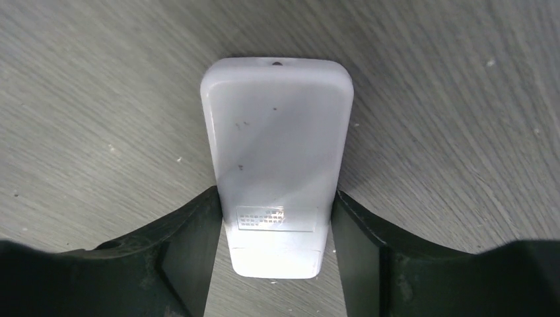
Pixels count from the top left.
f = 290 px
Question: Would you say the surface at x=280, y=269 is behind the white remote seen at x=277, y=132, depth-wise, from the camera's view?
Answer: Yep.

